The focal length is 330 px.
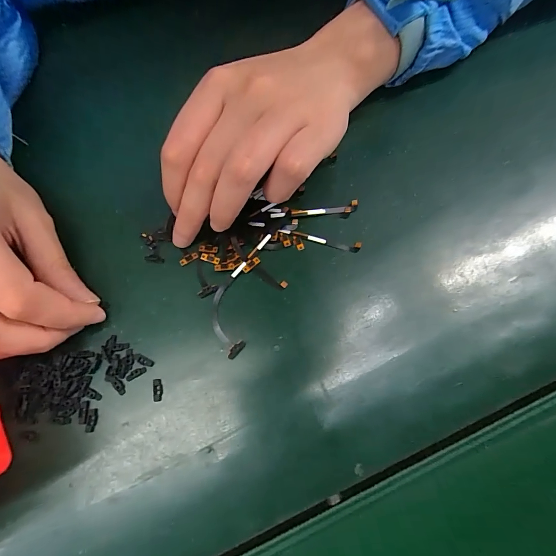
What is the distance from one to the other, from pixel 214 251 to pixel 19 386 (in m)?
0.119

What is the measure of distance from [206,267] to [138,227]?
0.153 meters

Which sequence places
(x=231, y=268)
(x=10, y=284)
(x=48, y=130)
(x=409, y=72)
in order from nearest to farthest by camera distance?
(x=10, y=284) → (x=231, y=268) → (x=409, y=72) → (x=48, y=130)

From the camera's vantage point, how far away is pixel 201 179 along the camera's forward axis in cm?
15.9

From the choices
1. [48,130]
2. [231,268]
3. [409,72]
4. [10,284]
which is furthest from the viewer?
[48,130]

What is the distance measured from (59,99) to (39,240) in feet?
0.534

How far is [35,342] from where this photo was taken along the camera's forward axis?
0.152 m

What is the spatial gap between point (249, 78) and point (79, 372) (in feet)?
0.549

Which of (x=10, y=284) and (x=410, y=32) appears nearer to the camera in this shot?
(x=10, y=284)

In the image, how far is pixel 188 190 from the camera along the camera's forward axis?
0.546ft

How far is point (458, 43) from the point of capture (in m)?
0.197

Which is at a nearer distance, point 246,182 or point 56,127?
point 246,182

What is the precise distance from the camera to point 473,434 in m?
0.157

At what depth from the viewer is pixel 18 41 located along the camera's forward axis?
0.229m

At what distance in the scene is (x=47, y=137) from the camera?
26.2cm

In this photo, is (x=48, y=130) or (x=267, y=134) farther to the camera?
(x=48, y=130)

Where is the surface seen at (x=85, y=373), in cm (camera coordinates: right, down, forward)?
(-10.0, 4.9, 16.9)

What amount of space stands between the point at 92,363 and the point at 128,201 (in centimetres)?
17.5

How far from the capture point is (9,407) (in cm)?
16.4

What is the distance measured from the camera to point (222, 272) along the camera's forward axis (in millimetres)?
184

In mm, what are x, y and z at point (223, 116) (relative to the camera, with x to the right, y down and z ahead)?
(-25, -74, 151)

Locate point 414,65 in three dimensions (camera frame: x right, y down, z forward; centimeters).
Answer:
(8.3, -13.0, 20.0)

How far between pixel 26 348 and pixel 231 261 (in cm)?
10.4
